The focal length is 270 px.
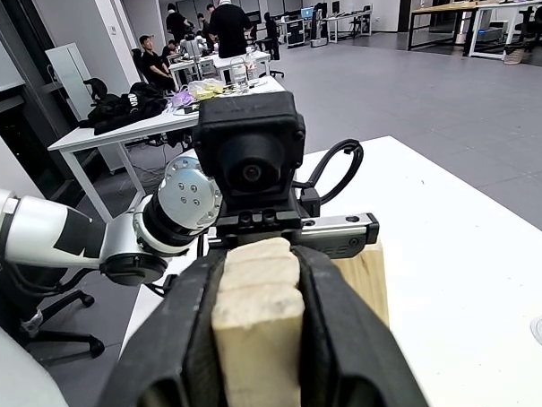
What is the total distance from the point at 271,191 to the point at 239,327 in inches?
3.83

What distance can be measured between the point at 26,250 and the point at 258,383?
0.320 metres

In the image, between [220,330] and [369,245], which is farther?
[369,245]

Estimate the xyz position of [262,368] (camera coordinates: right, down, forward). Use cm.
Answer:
(-0.2, 4.2, 6.6)

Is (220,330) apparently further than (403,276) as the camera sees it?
No

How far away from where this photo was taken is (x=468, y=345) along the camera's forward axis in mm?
319

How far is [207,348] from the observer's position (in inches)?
2.31

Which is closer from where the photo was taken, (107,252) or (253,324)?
(253,324)

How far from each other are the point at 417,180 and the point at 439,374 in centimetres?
43.1

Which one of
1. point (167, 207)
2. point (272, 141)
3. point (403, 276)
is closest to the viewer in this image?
point (272, 141)

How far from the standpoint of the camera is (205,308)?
0.063 metres

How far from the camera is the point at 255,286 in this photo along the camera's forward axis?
0.071 metres

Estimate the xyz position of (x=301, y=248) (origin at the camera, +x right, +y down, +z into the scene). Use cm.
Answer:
(1.0, 1.5, 9.0)

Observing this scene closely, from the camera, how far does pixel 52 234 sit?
284mm

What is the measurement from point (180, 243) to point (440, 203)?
503mm

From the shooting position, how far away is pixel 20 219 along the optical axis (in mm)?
271

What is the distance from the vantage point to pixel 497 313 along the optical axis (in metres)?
0.345

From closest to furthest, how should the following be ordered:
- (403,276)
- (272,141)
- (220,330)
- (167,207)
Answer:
1. (220,330)
2. (272,141)
3. (167,207)
4. (403,276)

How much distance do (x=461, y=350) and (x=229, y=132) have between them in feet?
1.230

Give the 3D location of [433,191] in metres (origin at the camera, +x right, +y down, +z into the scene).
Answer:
(0.341, -0.024, 0.579)

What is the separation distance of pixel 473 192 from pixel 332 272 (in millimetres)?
623

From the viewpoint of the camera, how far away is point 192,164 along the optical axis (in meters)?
0.251

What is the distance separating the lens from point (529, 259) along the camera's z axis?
1.316 ft
